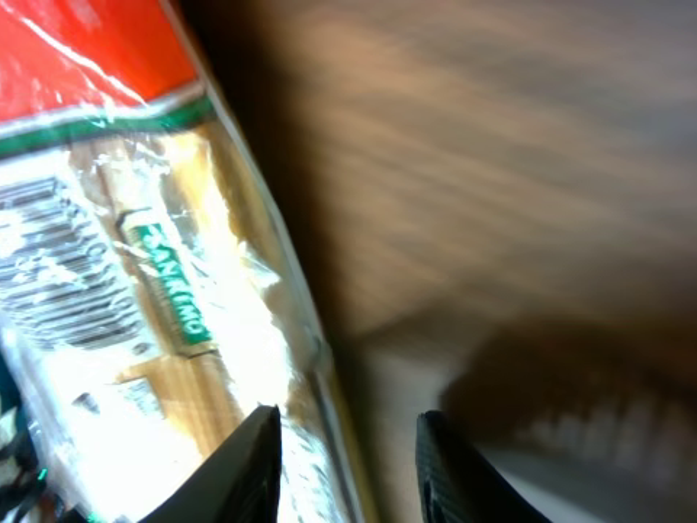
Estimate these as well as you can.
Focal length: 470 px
[request] I'd like to know which is nearer the camera: the point at (431, 451) or the point at (388, 442).
[reply] the point at (431, 451)
[request] How far from the point at (151, 233) is the point at (388, 442), in inches?
[reply] 2.8 inches
[request] Camera distance of the point at (455, 374), in inches?
[reply] 3.5 inches
[request] I'd like the distance from the camera to the point at (151, 233). Measure in inches.
[reply] 3.6 inches
[request] Camera distance of the point at (404, 445), in inches?
[reply] 4.3 inches
[request] In this picture, how far from the camera is the point at (622, 478), in inches?
[reply] 2.9 inches
[request] What's the distance from my viewpoint to the point at (82, 54), in inches?
[reply] 3.1 inches
[request] What is the direct line distance between the point at (404, 445) and the point at (82, 54), in inches?
[reply] 4.0 inches
